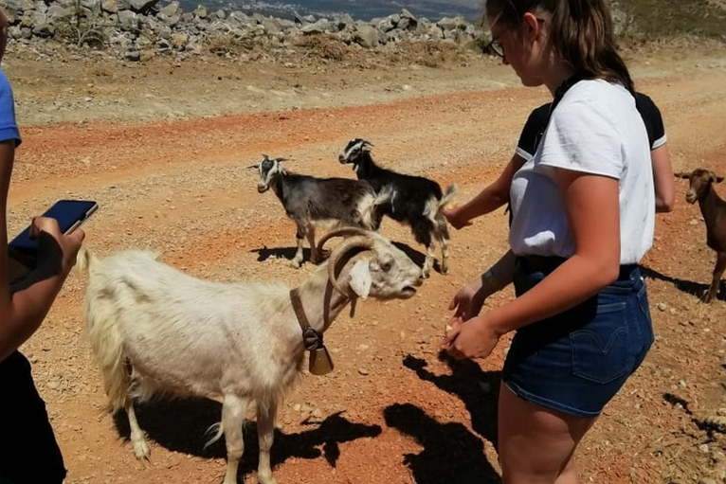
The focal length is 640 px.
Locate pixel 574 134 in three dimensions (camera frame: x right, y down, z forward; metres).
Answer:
(0.57, -0.29, 1.73)

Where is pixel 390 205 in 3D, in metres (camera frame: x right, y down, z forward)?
(0.30, -0.40, 6.87)

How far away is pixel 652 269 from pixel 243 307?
492cm

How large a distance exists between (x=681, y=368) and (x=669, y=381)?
26 cm

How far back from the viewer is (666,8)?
88.5ft

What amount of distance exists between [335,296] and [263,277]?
9.56 feet

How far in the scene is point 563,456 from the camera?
88.1 inches

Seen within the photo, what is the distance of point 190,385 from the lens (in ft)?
12.1

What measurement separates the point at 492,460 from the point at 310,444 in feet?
3.81

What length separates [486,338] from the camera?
2.03 m

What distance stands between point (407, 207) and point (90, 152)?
4858mm

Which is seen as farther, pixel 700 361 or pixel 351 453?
pixel 700 361

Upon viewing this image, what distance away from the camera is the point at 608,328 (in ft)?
6.67

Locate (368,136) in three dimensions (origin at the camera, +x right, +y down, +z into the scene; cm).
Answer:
(9, -174, 1060)

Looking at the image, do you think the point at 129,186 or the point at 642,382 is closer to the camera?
the point at 642,382

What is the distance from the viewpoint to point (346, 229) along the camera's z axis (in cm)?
343

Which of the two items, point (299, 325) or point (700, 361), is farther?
point (700, 361)

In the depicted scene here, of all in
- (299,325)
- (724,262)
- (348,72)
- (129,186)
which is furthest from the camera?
(348,72)

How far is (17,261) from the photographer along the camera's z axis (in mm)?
1816

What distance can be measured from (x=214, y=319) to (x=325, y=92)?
33.8 ft

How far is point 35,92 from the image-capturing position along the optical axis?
10.9 metres

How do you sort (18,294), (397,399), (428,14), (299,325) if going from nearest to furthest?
1. (18,294)
2. (299,325)
3. (397,399)
4. (428,14)

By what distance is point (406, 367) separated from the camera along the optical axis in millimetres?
4859
